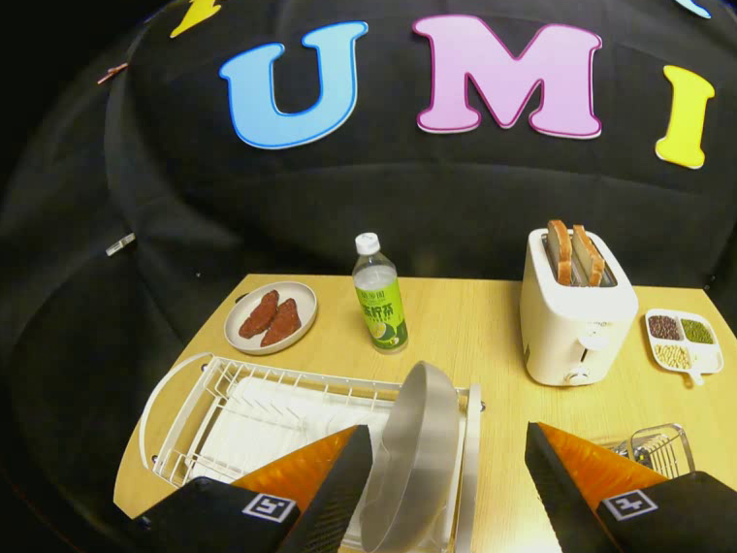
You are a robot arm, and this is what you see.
Say how far the surface at (710, 248) is from the surface at (400, 351).

Approximately 0.910 metres

At which pixel can you see a white toaster, and how far away, in meters?

(574, 319), 0.283 metres

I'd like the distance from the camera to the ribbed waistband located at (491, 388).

This image doesn't seem to have a ribbed waistband in it.

